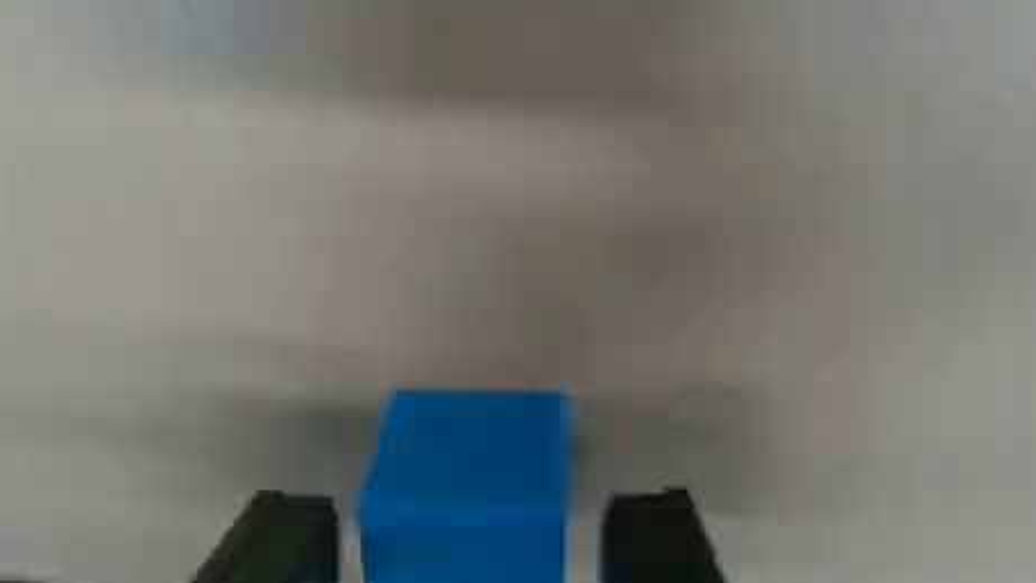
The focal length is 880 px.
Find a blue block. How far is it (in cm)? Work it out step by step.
Position in the image: (465, 495)
Edges: (361, 526), (565, 526)
Size in pixels = 565 - 361 = 204 px
True size ~ 3.4 cm
Distance from the camera = focal length * true size / size in pixels = 880 * 3.4 / 204 = 14.7 cm
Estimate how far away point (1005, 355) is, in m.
0.16
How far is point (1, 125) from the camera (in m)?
0.15
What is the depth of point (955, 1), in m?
0.14
